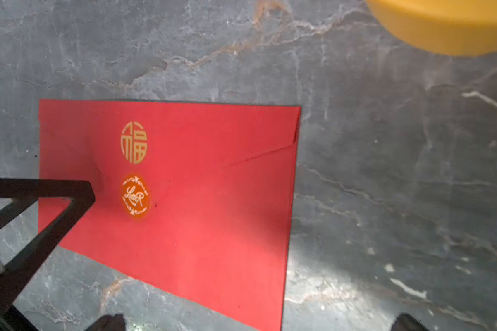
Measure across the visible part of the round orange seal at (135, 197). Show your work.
Actual size ≈ 2.5 cm
Opposite edges: (127, 178), (143, 214)
Apparent size = √((143 − 127)² + (214 − 178)²) = 39 px
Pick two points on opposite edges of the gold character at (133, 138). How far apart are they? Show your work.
Actual size ≈ 2.5 cm
Opposite edges: (133, 122), (135, 163)
Apparent size = √((135 − 133)² + (163 − 122)²) = 41 px
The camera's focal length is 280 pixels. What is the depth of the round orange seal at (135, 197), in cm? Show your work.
Depth = focal length × actual size ÷ apparent size = 280 × 2.5 ÷ 39 = 17.9 cm
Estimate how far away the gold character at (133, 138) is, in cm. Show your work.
Depth = focal length × actual size ÷ apparent size = 280 × 2.5 ÷ 41 = 17.1 cm
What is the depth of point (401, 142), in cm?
11.4
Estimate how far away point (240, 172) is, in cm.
14.8
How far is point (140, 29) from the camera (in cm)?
17.5
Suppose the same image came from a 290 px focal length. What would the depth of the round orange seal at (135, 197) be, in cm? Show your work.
Depth = focal length × actual size ÷ apparent size = 290 × 2.5 ÷ 39 = 18.6 cm
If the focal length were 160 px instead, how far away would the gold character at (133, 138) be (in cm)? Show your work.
Depth = focal length × actual size ÷ apparent size = 160 × 2.5 ÷ 41 = 9.8 cm
